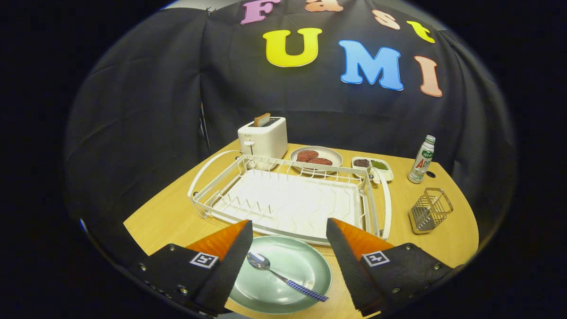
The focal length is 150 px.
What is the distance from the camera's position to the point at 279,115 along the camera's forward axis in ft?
2.652

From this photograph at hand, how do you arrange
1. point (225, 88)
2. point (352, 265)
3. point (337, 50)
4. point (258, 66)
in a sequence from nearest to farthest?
1. point (352, 265)
2. point (337, 50)
3. point (258, 66)
4. point (225, 88)

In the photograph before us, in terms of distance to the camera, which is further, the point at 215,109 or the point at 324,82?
the point at 215,109

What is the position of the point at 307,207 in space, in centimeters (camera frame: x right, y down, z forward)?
(5.7, 13.2, 35.1)

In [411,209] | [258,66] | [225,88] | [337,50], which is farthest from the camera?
[225,88]

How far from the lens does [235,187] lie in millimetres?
427

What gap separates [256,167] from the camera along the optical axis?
1.623 ft

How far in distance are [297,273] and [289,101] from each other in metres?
0.810

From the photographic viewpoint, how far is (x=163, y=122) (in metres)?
0.637

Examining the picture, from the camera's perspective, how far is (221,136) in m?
0.955

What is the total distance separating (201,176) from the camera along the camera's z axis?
501 millimetres

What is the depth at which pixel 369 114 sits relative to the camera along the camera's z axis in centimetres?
68.2

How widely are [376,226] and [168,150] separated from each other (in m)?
0.984

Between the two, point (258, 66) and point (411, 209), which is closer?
point (411, 209)

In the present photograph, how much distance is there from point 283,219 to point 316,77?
0.752 m

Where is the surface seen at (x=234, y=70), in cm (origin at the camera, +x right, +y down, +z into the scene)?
(-29.1, -58.9, 72.7)

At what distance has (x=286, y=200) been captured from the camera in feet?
1.245

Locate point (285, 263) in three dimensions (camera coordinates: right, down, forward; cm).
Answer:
(0.1, 20.6, 20.9)

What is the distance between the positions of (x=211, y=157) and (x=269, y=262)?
577 millimetres

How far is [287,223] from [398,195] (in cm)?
33.7

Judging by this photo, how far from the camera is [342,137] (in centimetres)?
77.2

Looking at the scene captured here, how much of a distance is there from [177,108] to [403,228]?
1131 millimetres

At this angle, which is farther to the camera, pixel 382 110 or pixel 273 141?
pixel 382 110
